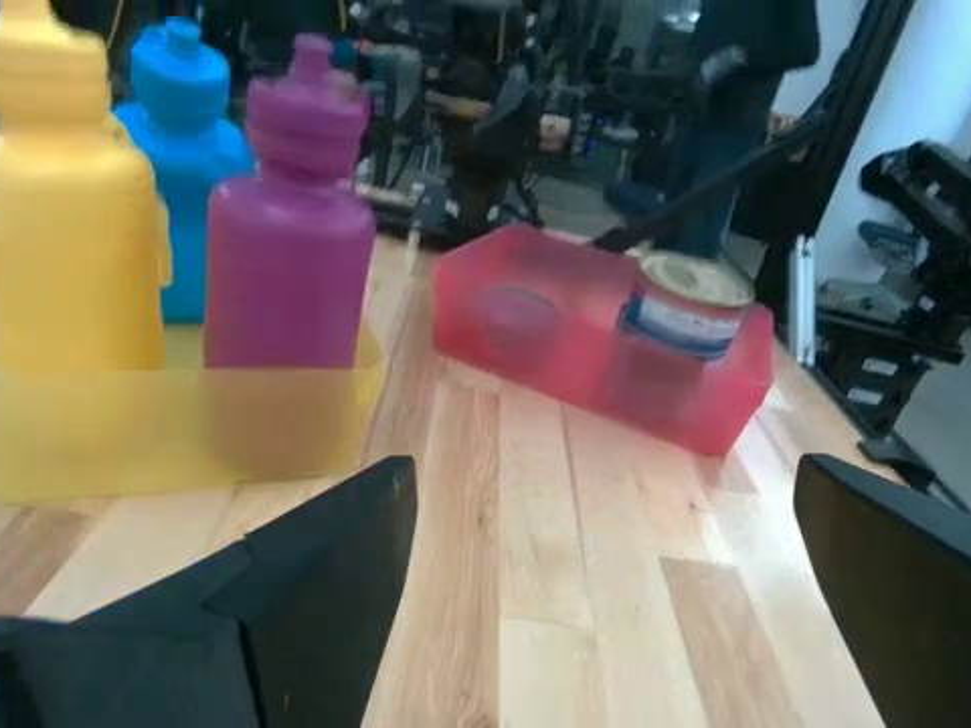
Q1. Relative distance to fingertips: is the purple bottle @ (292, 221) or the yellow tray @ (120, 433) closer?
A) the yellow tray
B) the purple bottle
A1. B

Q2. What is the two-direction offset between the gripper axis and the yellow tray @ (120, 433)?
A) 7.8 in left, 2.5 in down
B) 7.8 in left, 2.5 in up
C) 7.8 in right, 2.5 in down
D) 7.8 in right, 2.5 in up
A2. A

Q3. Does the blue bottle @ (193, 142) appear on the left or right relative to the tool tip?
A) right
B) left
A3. B

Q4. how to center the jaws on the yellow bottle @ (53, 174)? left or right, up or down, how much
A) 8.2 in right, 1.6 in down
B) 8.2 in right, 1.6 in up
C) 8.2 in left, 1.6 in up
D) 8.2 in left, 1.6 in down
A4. C

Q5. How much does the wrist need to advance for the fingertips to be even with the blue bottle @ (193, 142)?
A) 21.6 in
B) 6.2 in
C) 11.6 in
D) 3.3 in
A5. C

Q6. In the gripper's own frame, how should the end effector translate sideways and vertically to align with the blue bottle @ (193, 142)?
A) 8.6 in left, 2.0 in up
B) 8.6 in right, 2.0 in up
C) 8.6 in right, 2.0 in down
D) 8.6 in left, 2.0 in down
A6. A

